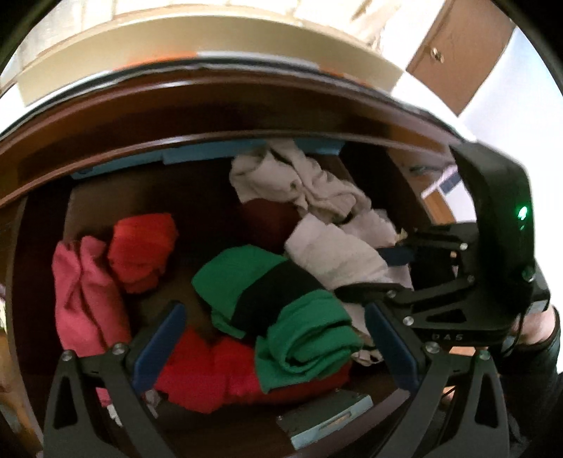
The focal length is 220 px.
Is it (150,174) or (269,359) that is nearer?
(269,359)

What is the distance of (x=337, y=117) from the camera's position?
13.8 cm

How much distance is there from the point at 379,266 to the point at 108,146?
202 millimetres

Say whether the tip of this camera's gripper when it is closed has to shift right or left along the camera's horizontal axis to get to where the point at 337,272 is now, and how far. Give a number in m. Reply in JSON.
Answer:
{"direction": "right", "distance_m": 0.045}

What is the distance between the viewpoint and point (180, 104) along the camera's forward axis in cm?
8.9

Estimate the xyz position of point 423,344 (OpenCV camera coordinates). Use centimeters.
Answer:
(5.8, 4.0, 6.3)

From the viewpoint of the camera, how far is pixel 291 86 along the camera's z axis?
100 mm

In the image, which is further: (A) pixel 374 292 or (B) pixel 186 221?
(B) pixel 186 221

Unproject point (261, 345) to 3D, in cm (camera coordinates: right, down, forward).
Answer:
(-0.8, 6.2, 11.8)

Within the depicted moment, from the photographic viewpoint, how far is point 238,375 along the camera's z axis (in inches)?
4.51

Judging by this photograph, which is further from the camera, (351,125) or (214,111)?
(351,125)

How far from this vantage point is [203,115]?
0.104 m

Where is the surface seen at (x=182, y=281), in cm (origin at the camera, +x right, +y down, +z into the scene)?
(-8.1, 3.5, 17.4)

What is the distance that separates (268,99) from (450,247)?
17.0 cm

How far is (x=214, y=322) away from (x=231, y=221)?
10.5cm

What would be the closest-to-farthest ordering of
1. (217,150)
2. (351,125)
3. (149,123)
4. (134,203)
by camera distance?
(149,123) → (351,125) → (134,203) → (217,150)

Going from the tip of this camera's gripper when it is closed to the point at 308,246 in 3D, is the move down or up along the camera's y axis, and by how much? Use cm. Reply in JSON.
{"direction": "up", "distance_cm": 3.1}

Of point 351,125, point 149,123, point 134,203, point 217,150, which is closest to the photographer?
point 149,123

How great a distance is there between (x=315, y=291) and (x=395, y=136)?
176 millimetres

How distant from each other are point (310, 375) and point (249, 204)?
14.7 centimetres

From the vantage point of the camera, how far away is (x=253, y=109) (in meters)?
0.112

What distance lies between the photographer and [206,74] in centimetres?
7.8

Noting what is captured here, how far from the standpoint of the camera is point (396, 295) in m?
0.121

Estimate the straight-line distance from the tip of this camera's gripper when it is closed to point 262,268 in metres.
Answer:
0.021

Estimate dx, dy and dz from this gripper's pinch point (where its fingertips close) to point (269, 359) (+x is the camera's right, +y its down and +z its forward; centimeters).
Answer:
(-0.3, 3.3, -1.9)

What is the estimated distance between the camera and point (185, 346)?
0.387ft

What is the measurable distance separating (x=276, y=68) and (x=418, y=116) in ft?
0.498
